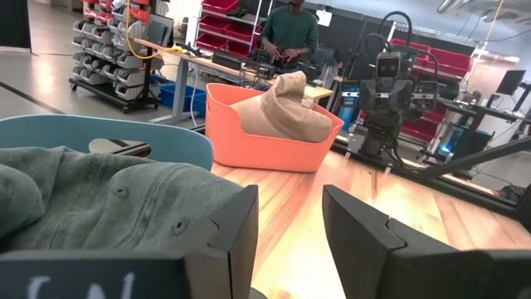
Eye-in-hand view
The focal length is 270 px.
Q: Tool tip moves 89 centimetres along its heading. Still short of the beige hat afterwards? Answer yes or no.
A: no
